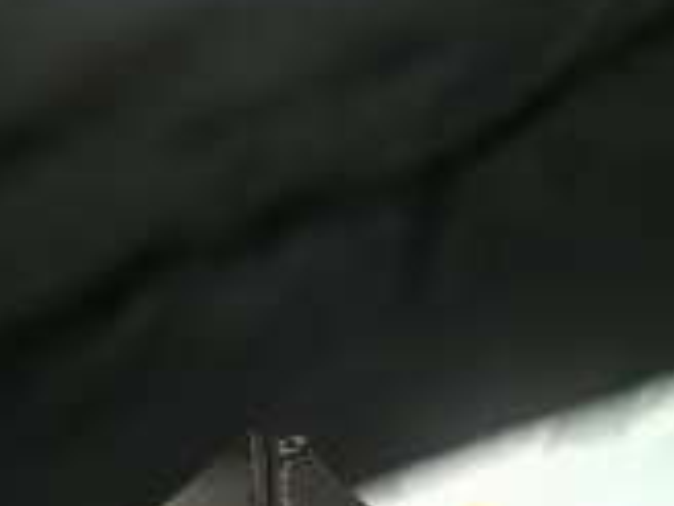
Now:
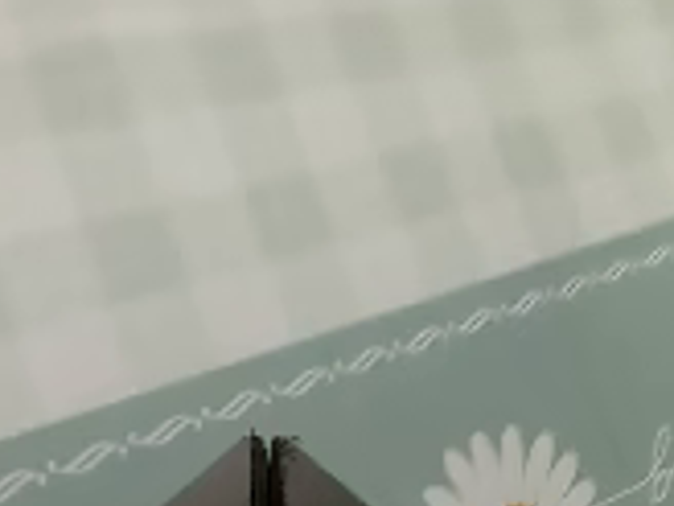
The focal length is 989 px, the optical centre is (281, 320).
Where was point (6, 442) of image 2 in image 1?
out of view
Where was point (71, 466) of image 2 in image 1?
out of view
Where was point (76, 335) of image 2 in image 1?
out of view
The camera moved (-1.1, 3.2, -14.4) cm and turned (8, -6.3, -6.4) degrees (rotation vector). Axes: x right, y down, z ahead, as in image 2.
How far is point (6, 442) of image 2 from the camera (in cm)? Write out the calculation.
Match in image 1: out of view, so can't triangulate
Estimated depth: about 38.0 cm
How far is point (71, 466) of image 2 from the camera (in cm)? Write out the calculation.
Match in image 1: out of view, so can't triangulate
Estimated depth: about 39.0 cm
